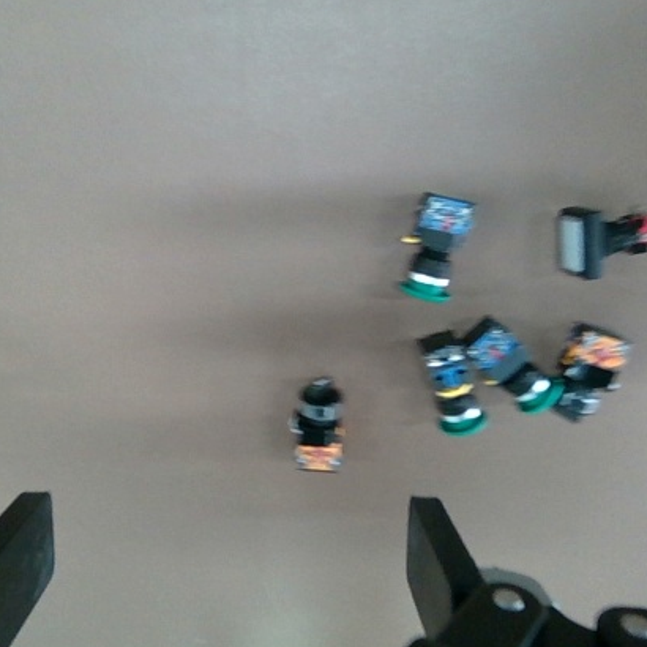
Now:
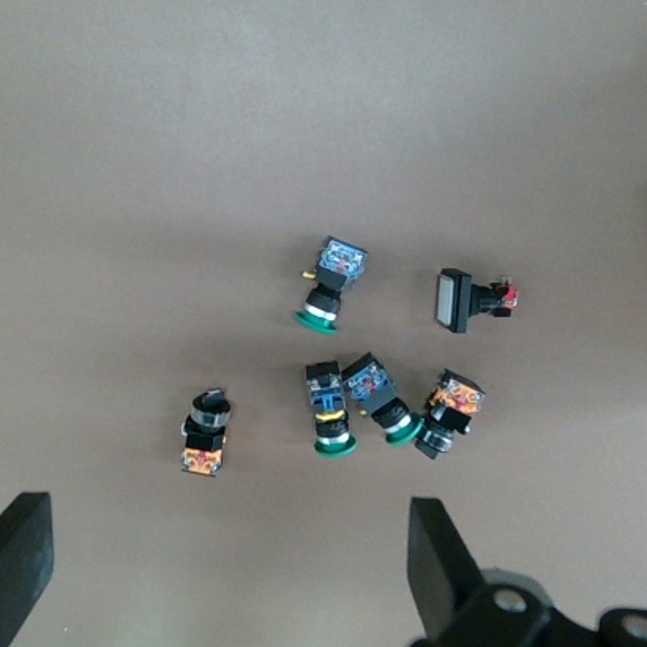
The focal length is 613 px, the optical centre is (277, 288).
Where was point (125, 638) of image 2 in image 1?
[262, 644]
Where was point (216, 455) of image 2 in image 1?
[333, 449]
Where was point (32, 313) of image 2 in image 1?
[115, 324]
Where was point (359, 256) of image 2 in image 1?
[465, 210]
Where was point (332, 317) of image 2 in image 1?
[443, 283]
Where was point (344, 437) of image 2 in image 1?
[473, 413]
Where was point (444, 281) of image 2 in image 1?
[567, 223]
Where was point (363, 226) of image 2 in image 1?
[464, 174]
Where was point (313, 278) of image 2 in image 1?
[415, 242]
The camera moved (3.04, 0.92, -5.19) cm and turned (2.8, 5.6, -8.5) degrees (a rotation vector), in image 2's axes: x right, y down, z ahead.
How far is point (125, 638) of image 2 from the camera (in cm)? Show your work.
Match in image 1: (262, 644)
Lens distortion: small
Corrected for the turn = (262, 644) rotated by (-2.8, -5.6, 8.5) degrees = (143, 679)
Disparity in y = 679 - 638 = 41 px
Pixels from centre = 679 - 288 = 391 px
Depth = (focal length * move down - pixels from centre * move ahead) / disparity = (613 * 0.92 - 391 * (-5.19)) / 41 = (563.96 - (-2029.29)) / 41 = 2593.25 / 41 = 63.2 cm
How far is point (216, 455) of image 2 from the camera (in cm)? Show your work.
Match in image 1: (333, 449)
Lens distortion: small
Corrected for the turn = (333, 449) rotated by (-2.8, -5.6, 8.5) degrees = (247, 483)
Disparity in x = 247 - 216 = 31 px
Pixels from centre = 247 - 277 = -30 px
Depth = (focal length * move right - pixels from centre * move ahead) / disparity = (613 * 3.04 - (-30) * (-5.19)) / 31 = (1863.52 - 155.7) / 31 = 1707.82 / 31 = 55.1 cm
